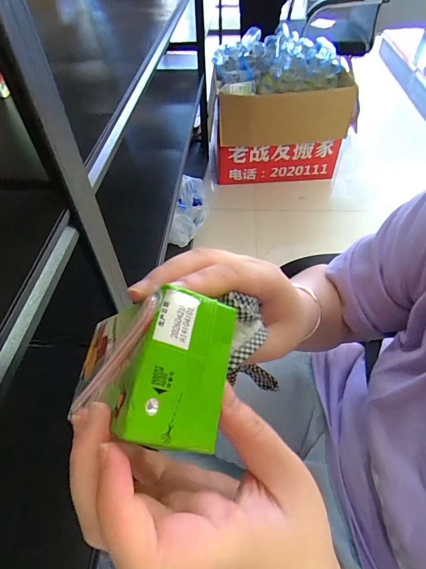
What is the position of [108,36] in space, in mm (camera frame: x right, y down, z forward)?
(-267, -634, 866)

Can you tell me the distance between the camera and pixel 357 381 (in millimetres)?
421

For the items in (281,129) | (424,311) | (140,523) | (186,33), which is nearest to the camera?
(140,523)

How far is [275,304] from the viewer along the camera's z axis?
20.2 centimetres

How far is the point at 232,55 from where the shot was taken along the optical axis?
5.131 feet

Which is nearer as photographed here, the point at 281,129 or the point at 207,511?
the point at 207,511

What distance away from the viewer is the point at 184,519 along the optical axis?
121 mm

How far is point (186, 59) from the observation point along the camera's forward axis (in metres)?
1.580

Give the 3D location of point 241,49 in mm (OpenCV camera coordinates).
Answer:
(130, -1087, 1561)

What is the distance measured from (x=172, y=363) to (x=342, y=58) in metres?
2.067

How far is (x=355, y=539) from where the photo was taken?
348 mm

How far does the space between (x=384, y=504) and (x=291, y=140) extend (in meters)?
1.591

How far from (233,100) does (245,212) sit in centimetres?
48.8

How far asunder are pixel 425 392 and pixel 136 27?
3.337 ft

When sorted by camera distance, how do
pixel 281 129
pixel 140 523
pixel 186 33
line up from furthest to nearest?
pixel 186 33 → pixel 281 129 → pixel 140 523

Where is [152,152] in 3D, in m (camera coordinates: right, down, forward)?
(-0.200, -0.438, 1.121)

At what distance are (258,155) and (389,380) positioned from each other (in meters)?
1.491

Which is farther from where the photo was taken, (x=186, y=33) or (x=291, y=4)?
(x=186, y=33)

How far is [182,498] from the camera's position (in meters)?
0.140

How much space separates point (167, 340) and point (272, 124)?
154.7 cm

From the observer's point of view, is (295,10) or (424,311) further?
(295,10)

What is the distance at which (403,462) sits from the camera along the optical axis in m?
0.261

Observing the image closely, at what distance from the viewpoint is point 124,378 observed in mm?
142
